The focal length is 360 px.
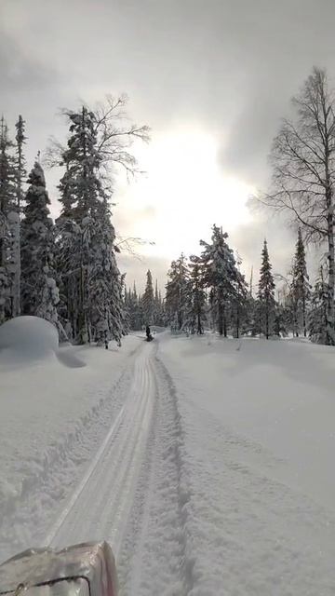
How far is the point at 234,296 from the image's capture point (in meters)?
38.6

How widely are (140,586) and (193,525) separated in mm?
928

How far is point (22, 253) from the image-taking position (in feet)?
93.5

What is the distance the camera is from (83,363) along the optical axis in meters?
17.8

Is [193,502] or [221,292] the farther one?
[221,292]

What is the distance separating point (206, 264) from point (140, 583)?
130 ft

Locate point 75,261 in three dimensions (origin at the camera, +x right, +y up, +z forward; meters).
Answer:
(-6.57, 2.63, 25.77)

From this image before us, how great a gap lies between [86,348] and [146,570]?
1892 cm

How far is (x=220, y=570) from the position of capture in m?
3.40

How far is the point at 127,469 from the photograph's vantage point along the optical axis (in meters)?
6.11

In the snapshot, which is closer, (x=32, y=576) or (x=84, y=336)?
(x=32, y=576)

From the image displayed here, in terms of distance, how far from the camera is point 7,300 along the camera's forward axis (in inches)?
1074

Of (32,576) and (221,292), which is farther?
(221,292)

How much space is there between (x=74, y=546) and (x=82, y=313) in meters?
20.5

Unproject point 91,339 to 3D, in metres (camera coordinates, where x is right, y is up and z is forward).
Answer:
(-6.41, -3.50, 30.39)

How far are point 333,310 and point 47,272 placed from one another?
18.8 m

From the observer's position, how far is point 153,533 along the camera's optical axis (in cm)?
429

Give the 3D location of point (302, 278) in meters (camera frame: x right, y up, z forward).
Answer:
(16.84, 2.37, 44.75)

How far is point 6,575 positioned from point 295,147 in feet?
51.9

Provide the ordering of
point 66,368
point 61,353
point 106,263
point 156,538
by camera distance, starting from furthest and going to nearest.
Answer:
point 106,263, point 61,353, point 66,368, point 156,538

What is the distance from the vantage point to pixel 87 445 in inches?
293

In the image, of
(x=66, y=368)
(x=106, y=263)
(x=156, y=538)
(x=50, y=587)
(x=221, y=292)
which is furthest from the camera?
(x=221, y=292)

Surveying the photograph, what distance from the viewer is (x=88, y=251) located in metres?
24.0
